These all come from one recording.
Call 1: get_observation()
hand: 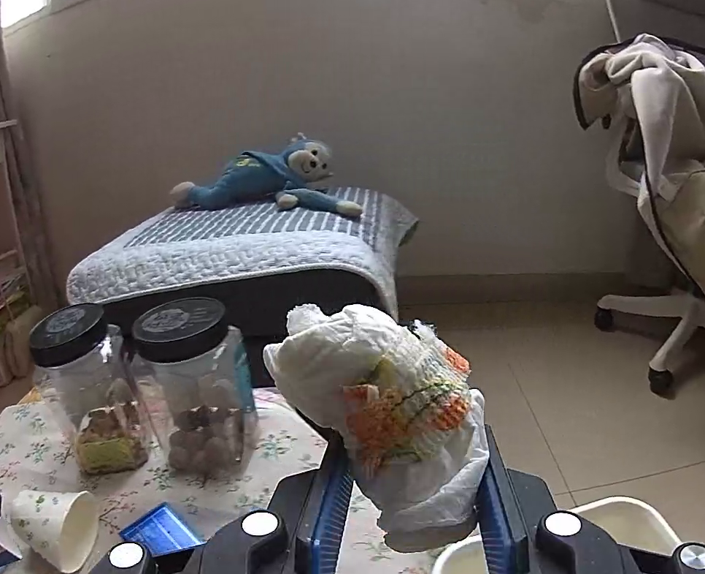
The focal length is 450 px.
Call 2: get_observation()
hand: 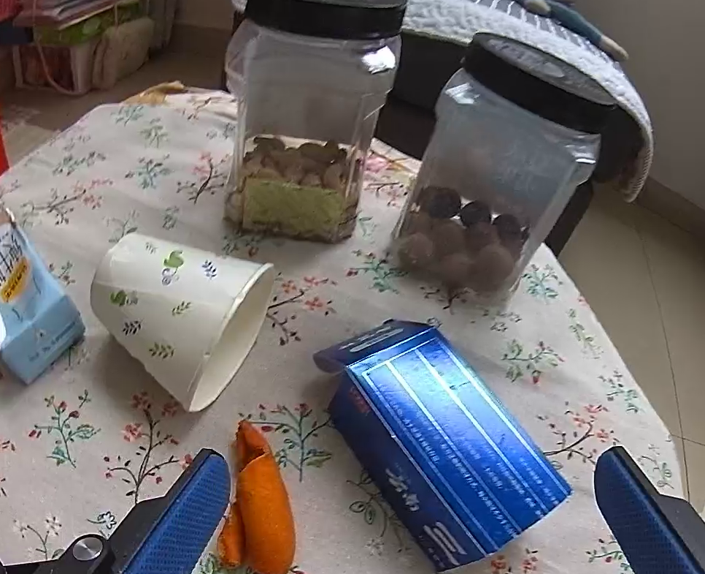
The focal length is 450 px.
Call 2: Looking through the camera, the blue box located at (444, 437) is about 184 mm away.
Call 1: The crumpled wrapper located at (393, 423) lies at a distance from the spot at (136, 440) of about 432 mm.
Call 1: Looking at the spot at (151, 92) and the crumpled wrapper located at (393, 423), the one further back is the spot at (151, 92).
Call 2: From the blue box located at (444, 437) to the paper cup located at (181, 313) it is 129 mm.
